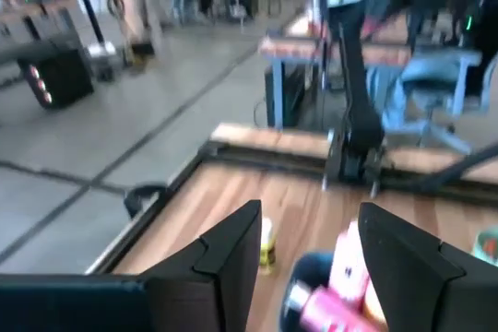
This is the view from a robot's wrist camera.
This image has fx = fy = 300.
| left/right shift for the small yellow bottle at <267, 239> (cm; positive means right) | -3.7 |
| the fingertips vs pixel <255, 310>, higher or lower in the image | higher |
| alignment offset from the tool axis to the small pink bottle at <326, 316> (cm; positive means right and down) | 4.0, 23.9 |
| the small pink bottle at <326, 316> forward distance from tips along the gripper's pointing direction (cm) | 18.4 |
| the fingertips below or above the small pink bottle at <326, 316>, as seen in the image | above |
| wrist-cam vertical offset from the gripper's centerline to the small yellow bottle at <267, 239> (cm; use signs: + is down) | 20.0 |
